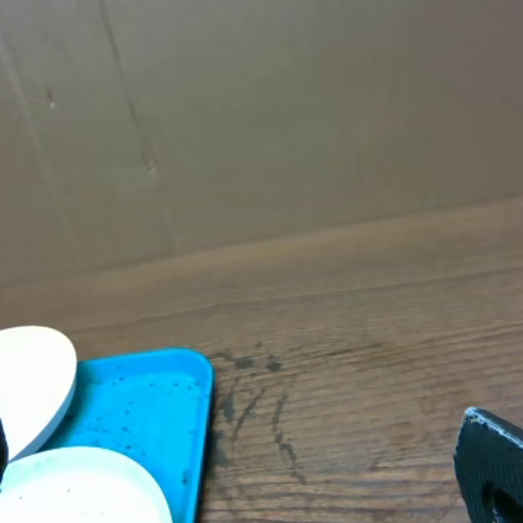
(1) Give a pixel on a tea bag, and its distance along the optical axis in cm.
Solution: no tea bag in this image
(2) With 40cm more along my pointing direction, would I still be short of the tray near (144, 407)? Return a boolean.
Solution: false
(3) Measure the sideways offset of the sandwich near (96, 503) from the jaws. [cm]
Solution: not in view
